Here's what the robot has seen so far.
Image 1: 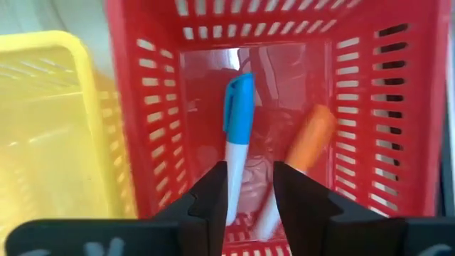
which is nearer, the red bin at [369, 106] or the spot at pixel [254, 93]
The red bin at [369, 106]
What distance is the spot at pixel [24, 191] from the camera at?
Around 0.13 m
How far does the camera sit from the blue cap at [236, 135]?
Around 0.12 m
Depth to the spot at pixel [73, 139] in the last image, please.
Around 0.13 m
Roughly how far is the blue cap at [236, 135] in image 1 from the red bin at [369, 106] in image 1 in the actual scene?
Around 0.07 m
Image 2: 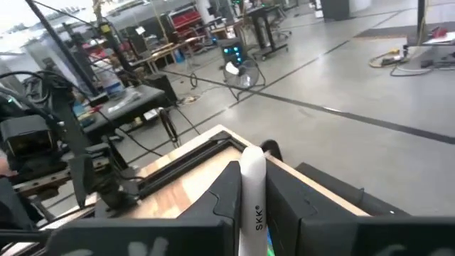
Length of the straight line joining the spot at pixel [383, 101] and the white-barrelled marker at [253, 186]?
Around 2.51 m
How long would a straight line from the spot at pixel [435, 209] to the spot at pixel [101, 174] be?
Around 1.53 m
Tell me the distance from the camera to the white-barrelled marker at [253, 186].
Around 0.09 m
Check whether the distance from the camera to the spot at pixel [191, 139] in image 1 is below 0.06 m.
No
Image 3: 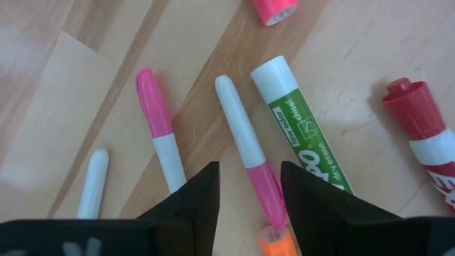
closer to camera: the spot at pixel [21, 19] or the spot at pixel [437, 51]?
The spot at pixel [437, 51]
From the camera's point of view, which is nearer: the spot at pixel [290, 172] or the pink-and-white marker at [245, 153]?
The spot at pixel [290, 172]
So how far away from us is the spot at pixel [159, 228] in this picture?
Around 0.04 m
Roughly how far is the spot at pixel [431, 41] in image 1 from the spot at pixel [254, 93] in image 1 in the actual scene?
Around 0.08 m
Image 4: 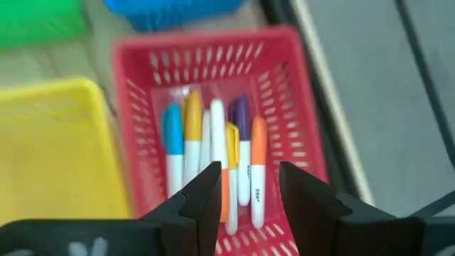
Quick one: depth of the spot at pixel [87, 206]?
Around 0.16 m
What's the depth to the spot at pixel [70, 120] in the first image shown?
Around 0.13 m
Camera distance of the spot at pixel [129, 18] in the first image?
Around 0.07 m
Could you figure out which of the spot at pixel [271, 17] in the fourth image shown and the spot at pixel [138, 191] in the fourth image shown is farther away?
The spot at pixel [271, 17] in the fourth image shown
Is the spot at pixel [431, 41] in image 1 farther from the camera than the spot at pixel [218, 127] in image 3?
No
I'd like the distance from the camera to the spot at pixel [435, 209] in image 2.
Around 1.17 m
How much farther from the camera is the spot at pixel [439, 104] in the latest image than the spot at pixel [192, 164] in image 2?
0.45 m
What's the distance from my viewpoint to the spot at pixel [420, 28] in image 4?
Around 1.13 m
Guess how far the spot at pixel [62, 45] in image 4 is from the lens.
Around 0.17 m
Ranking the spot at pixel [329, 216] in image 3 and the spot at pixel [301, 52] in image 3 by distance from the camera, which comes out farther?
The spot at pixel [301, 52] in image 3
